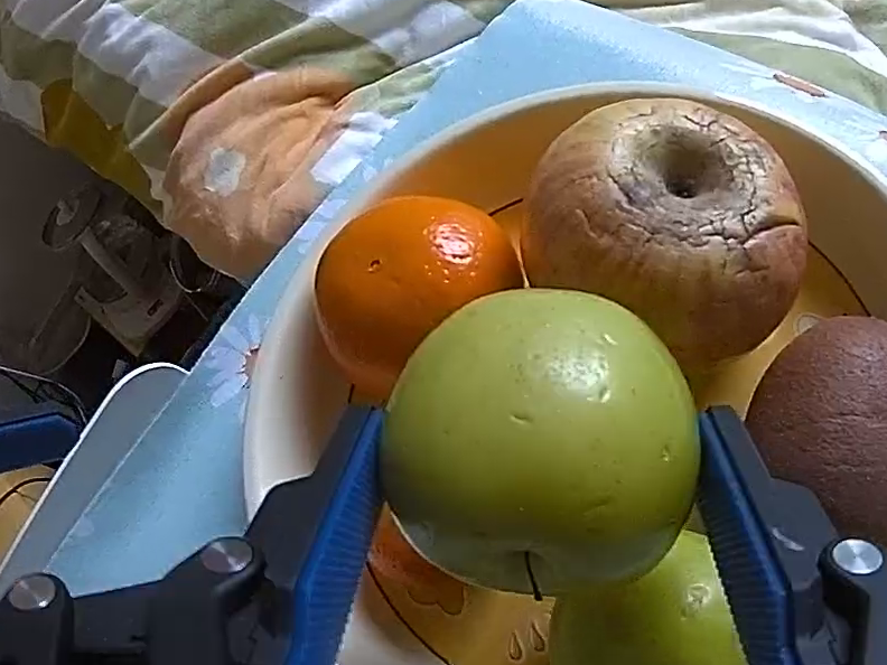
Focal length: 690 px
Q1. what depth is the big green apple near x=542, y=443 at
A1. roughly 9.3 centimeters

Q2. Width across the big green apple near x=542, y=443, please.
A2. roughly 5.0 centimeters

